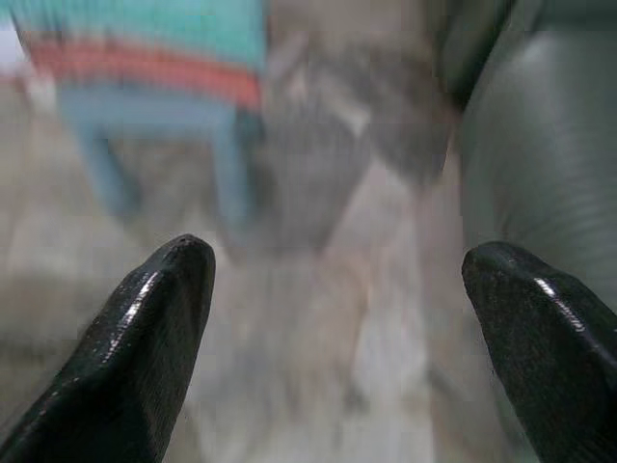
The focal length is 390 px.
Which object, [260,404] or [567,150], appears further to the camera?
[260,404]

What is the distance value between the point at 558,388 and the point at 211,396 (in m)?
0.755

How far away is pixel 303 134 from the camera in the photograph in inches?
43.16

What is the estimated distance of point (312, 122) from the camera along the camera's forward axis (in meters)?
1.126

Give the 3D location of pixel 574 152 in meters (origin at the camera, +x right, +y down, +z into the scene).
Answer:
(0.343, -0.091, 0.505)

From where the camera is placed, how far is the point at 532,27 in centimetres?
65.2

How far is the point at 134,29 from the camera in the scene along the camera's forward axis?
58.5cm

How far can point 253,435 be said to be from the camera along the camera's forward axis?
69.7 centimetres

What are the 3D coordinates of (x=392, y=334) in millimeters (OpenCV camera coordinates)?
(181, 232, 830)

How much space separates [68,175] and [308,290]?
2.127ft

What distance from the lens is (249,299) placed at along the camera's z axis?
84.1 centimetres

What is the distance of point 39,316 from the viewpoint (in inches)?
32.18

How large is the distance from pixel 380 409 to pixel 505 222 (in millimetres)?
418

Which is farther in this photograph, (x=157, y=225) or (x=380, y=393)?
(x=157, y=225)

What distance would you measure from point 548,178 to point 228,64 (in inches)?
19.27

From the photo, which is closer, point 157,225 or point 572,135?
point 572,135

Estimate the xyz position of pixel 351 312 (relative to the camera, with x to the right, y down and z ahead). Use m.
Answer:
(0.095, 0.189, 0.846)

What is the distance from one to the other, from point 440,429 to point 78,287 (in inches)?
31.04

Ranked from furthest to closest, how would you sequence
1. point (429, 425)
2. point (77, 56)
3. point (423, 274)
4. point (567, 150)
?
point (423, 274) → point (429, 425) → point (77, 56) → point (567, 150)

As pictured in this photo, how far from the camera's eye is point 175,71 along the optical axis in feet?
2.130

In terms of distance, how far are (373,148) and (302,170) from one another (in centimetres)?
21.8

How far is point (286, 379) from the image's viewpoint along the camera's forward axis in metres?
0.759

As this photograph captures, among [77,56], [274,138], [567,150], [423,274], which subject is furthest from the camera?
[274,138]
